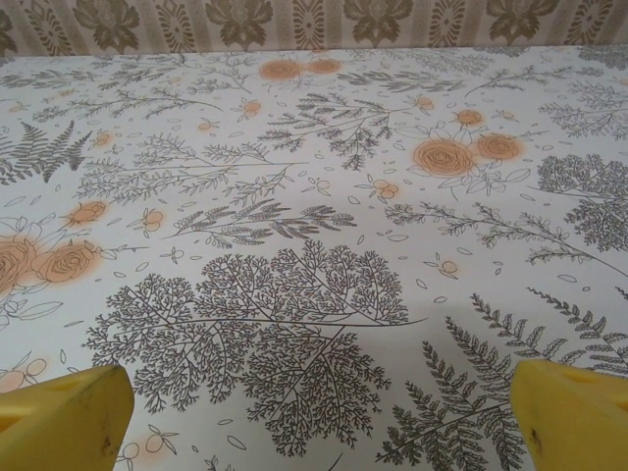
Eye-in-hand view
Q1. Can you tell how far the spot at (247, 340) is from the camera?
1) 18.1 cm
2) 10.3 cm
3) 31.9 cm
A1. 1

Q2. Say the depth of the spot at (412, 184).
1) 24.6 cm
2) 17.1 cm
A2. 1

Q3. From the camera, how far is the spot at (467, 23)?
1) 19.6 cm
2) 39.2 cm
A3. 2

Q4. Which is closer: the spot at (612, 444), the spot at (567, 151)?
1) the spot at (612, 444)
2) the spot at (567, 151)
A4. 1

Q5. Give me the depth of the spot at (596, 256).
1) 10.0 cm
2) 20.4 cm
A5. 2

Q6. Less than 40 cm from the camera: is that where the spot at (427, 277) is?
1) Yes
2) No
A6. 1

